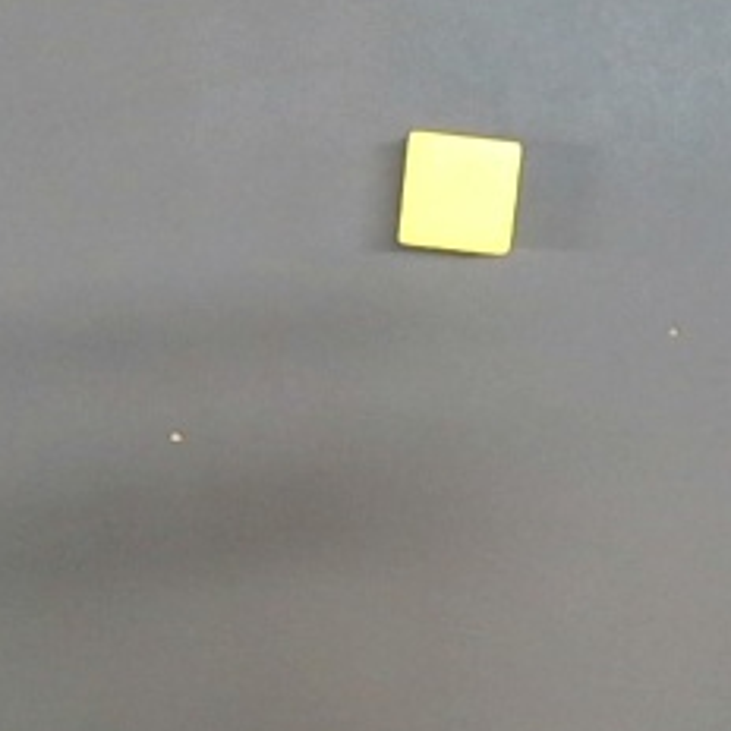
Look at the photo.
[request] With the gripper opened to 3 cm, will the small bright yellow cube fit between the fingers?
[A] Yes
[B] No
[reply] [B] No
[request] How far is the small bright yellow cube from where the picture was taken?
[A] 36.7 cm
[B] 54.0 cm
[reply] [B] 54.0 cm
